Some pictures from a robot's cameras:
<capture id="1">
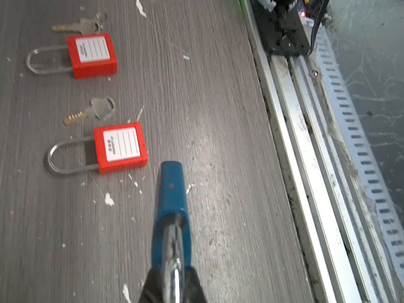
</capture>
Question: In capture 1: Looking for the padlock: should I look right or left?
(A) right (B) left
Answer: B

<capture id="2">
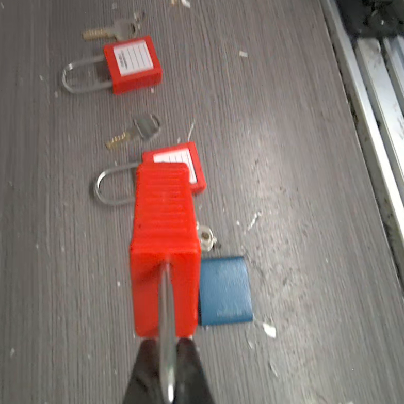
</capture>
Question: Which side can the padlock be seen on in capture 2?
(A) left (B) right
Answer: A

